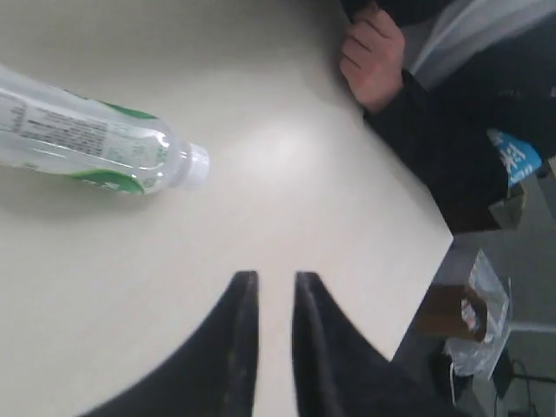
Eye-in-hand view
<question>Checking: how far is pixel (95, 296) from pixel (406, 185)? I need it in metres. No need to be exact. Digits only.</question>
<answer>0.50</answer>
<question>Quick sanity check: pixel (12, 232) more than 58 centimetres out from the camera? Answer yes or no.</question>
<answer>No</answer>
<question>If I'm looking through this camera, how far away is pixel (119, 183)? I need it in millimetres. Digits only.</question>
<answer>310</answer>
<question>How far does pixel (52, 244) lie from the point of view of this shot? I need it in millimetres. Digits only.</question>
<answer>313</answer>
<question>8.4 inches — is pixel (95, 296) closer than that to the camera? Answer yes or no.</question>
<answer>No</answer>
